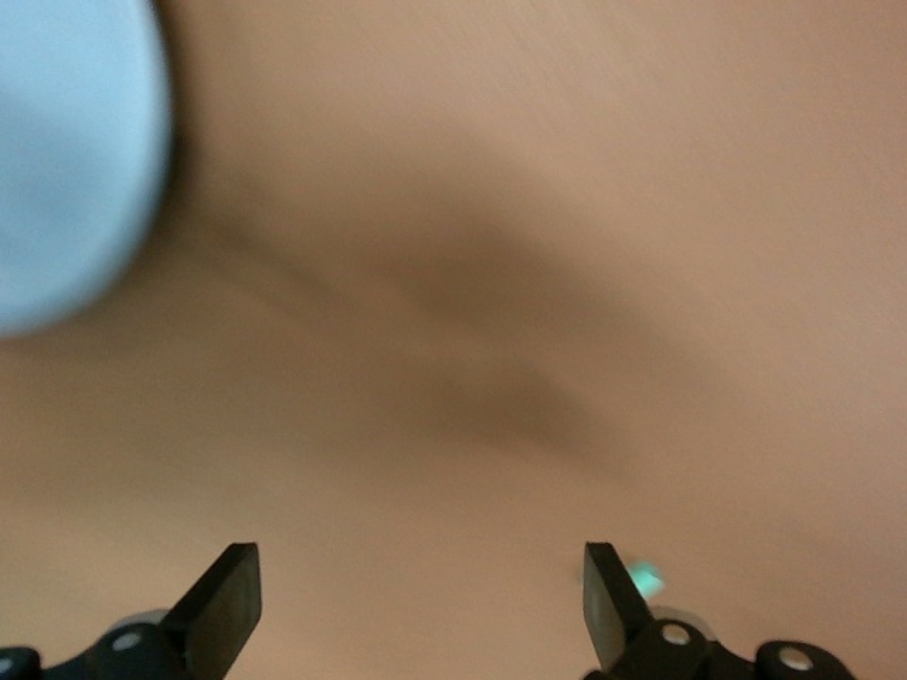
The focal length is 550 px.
The blue plate near x=82, y=67: does the gripper go up or down in its camera picture to point straight at it? Use a full sentence.
Answer: In image space, the end effector points at the blue plate near x=82, y=67 after moving up.
Need the left-right offset of the blue plate near x=82, y=67 wrt the fingertips. In centimetres, please. Use a full sentence.
Answer: To line the gripper up with the blue plate near x=82, y=67, it needs to move 12.0 centimeters left.
How much more must the gripper move forward for its fingers to be level with the blue plate near x=82, y=67? In centimetres, please. Use a full sentence.
Answer: The fingertips would draw level with the blue plate near x=82, y=67 after a forward move of 3.8 centimeters.
